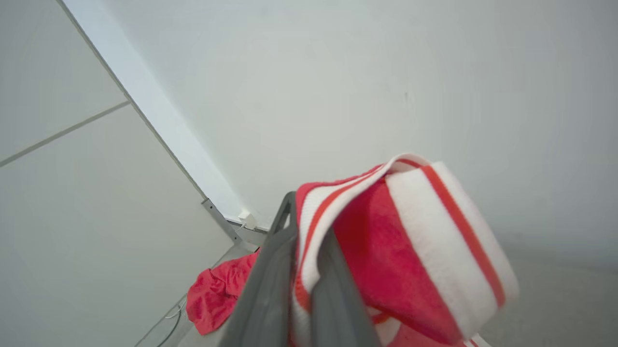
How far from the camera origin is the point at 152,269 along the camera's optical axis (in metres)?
1.009

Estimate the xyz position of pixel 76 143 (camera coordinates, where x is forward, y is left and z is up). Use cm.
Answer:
(65.0, 67.2, 13.6)

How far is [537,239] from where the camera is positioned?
1.514 feet

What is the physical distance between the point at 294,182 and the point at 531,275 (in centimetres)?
66.2

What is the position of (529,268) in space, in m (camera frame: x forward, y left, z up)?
(0.294, -0.281, -0.099)

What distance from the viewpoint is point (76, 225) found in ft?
2.151

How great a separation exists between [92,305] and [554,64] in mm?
1191

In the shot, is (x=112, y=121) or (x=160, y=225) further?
(x=160, y=225)

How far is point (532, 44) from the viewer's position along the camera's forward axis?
0.979ft

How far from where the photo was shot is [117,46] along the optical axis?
83.9 cm

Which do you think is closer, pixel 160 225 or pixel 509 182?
pixel 509 182

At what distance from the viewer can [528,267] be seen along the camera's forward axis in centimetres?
29.6

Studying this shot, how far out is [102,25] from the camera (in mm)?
802

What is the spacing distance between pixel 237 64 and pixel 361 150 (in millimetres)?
400

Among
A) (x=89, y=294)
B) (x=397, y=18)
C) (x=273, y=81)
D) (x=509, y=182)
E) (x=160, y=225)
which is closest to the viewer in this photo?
(x=397, y=18)

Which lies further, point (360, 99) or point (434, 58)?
point (360, 99)

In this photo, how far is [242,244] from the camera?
1.281 m

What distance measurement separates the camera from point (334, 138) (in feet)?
1.971

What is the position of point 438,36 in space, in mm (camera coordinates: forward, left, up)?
(353, -194, 236)

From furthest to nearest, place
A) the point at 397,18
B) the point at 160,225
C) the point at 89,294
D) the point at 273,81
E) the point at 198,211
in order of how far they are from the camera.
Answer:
the point at 198,211, the point at 160,225, the point at 89,294, the point at 273,81, the point at 397,18

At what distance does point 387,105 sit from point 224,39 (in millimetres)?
444

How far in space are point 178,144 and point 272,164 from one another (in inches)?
20.74

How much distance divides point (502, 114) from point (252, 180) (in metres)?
0.849
